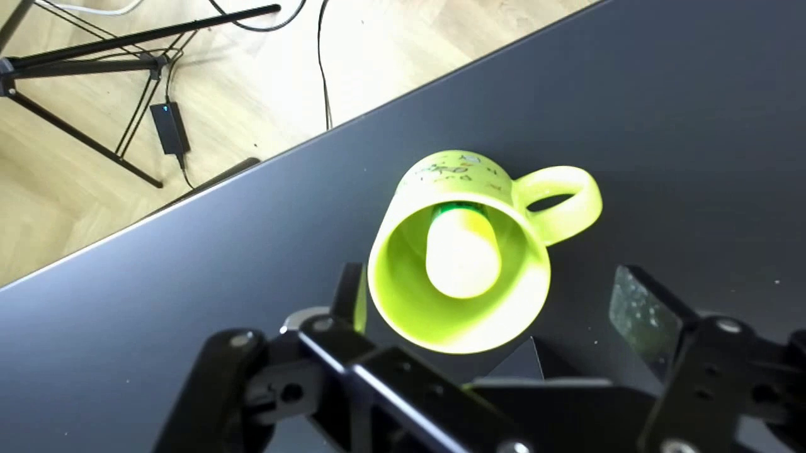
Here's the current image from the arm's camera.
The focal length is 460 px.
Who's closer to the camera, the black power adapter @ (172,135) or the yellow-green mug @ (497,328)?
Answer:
The yellow-green mug.
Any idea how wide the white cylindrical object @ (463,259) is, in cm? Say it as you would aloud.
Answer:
Three centimetres.
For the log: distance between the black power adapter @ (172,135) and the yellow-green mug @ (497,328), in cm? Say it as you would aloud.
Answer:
One hundred seven centimetres.
